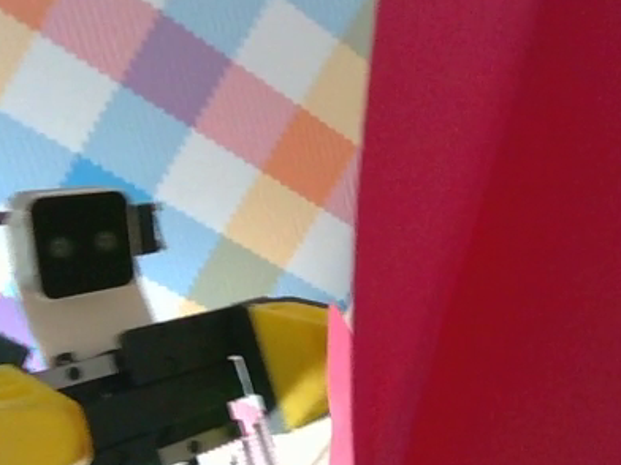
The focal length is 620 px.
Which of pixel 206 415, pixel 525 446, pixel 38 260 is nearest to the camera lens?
pixel 525 446

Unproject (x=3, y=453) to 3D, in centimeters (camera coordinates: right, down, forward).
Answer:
(-8.3, 6.0, 17.1)

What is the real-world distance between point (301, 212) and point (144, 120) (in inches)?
8.05

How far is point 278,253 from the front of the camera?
2.523ft

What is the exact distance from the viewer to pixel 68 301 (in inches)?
10.37

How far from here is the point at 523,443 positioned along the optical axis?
0.152 m

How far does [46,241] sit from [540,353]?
0.194 meters

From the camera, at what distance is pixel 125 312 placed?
0.274 meters

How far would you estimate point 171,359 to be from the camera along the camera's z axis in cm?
27.1

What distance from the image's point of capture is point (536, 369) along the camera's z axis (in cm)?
15.4

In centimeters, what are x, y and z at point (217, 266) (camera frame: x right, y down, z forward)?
(-10.9, 4.2, 75.5)

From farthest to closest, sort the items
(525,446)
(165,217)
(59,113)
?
(165,217) > (59,113) > (525,446)

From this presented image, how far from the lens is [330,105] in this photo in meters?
0.753

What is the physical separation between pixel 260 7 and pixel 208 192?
0.698 ft

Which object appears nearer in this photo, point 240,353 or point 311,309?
point 311,309

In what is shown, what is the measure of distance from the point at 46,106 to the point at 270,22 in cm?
25.4

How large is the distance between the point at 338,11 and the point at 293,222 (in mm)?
248

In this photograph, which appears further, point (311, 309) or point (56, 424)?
point (311, 309)

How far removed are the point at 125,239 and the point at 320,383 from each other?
0.104m

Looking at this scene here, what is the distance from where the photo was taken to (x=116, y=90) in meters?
0.694

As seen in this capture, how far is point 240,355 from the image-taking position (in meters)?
0.291

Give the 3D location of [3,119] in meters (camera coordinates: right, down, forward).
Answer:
(-0.310, -0.114, 0.670)

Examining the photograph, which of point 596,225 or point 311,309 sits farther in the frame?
point 311,309
